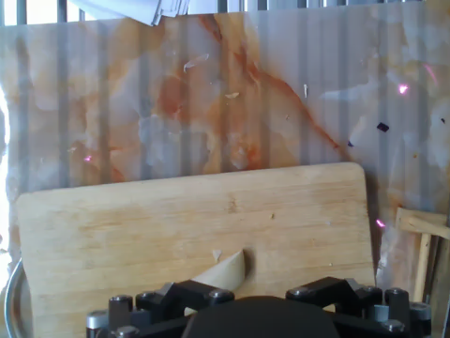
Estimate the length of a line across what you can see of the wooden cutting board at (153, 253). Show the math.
Real size ≈ 33.2 cm
Opposite edges: (24, 267), (369, 232)
Apparent size = √((369 - 24)² + (267 - 232)²) = 347 px
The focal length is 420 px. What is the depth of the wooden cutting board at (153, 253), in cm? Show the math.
Depth = focal length · real size / apparent size = 420 · 33.2 / 347 = 40.2 cm
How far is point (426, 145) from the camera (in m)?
0.429
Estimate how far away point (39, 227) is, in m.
0.405
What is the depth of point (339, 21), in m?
0.428
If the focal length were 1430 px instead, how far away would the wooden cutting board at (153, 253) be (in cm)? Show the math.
Depth = focal length · real size / apparent size = 1430 · 33.2 / 347 = 136.8 cm
